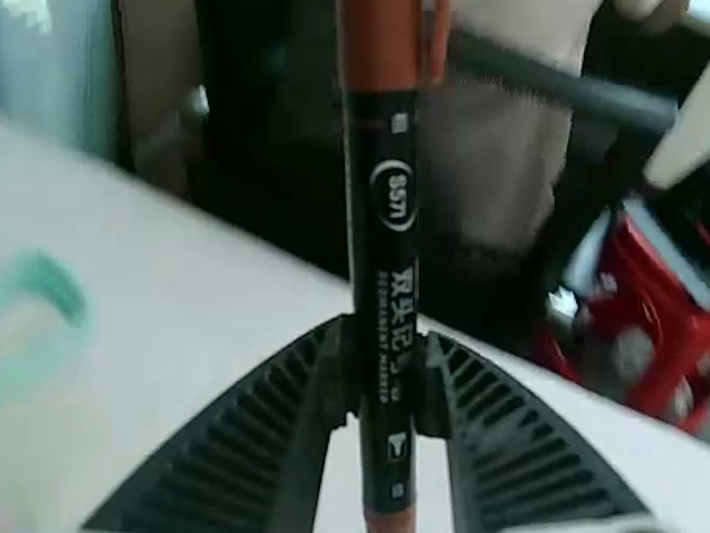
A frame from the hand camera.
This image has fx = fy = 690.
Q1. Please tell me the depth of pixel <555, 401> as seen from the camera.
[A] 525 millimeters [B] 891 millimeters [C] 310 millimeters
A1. [A]

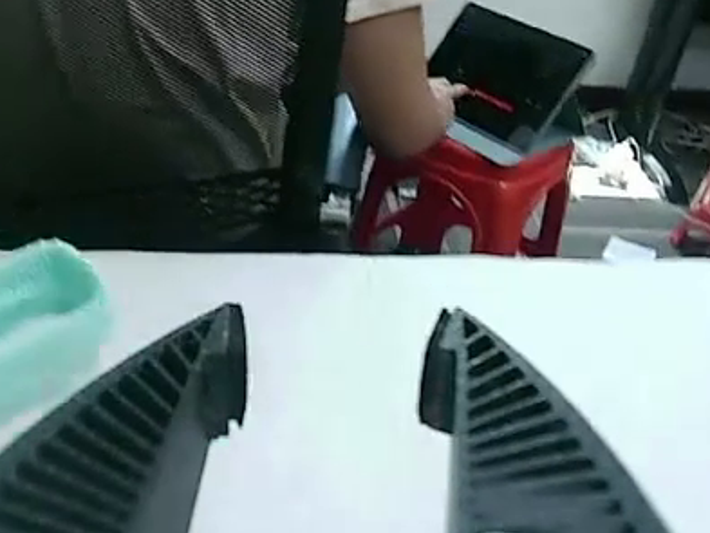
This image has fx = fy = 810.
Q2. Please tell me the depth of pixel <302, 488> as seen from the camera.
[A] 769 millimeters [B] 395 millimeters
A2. [B]

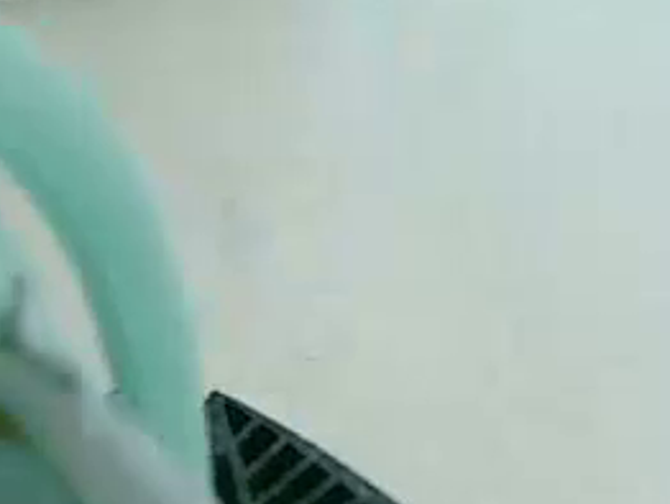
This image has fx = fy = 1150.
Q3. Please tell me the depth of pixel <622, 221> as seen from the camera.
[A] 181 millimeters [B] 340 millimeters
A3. [B]

